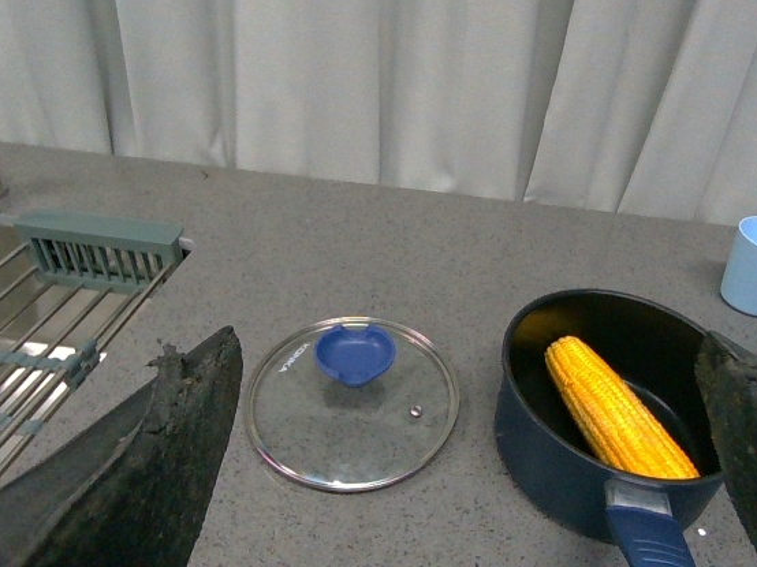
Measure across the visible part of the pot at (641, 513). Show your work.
Actual span ~ 17.9 cm
Opposite edges: (608, 291), (608, 540)
Span in the image = 540 - 291 = 249 px
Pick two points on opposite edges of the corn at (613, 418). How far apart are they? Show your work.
Actual span ~ 4.6 cm
Opposite edges: (588, 441), (637, 398)
Span in the image = sqrt((637 - 588)**2 + (441 - 398)**2) = 65 px
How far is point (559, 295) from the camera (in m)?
0.429
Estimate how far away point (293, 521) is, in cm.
35.3
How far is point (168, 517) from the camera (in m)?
0.075
